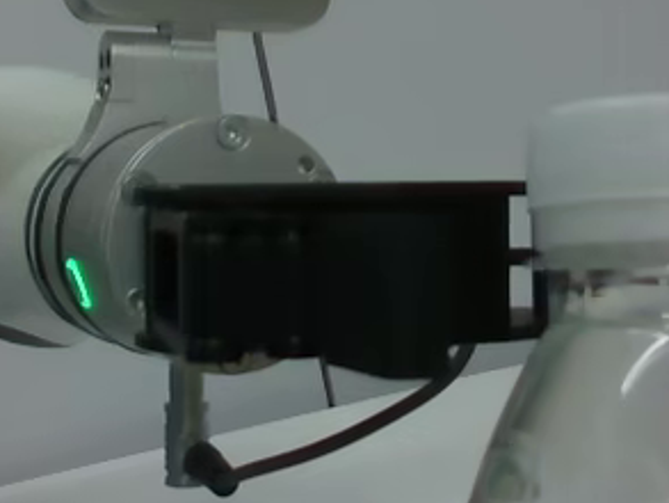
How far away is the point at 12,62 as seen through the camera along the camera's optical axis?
71.8 cm

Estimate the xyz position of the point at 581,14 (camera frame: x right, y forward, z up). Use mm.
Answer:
(137, 768, 132)

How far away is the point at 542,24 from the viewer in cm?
76.6

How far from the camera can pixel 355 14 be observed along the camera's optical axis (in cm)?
74.9

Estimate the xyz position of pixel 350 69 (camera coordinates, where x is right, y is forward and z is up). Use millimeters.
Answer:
(9, 756, 100)

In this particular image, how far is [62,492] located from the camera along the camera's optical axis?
724 mm

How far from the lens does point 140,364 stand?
0.766 meters

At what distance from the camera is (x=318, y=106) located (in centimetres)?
75.9

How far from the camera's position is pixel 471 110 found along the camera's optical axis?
774 mm

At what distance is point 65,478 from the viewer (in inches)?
29.21
